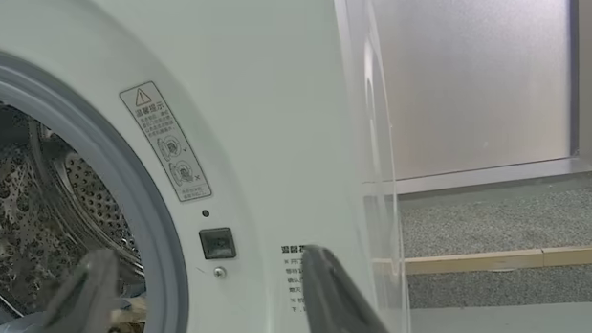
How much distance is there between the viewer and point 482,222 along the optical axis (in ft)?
3.266

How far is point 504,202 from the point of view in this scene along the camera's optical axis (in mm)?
1059

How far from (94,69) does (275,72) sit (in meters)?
0.120

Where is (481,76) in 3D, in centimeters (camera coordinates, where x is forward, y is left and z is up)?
(109.4, -38.4, 19.0)

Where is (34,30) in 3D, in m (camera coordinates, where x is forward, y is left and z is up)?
(0.277, 0.164, 0.087)

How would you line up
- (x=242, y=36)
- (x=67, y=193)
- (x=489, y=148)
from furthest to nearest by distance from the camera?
(x=489, y=148) → (x=67, y=193) → (x=242, y=36)

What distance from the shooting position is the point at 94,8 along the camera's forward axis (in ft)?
0.835

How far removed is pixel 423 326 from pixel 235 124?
0.748 meters

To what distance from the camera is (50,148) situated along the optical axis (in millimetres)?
693

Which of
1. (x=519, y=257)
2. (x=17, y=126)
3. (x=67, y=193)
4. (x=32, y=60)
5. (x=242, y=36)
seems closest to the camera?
(x=242, y=36)

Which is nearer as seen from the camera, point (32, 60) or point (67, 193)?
point (32, 60)

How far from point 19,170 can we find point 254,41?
54.9cm

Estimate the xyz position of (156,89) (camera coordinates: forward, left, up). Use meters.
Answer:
(0.275, 0.084, 0.047)

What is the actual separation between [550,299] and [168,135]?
2.743ft

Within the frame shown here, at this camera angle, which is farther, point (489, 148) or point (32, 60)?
point (489, 148)

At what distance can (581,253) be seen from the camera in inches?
34.11

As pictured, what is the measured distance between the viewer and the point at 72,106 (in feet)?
0.952

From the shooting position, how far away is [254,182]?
26.5cm

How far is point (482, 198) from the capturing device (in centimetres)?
108.9

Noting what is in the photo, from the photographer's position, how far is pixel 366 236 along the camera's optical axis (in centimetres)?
26.6

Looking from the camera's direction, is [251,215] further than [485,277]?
No

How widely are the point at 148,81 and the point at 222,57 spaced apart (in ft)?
0.188

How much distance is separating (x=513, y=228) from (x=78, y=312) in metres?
0.984
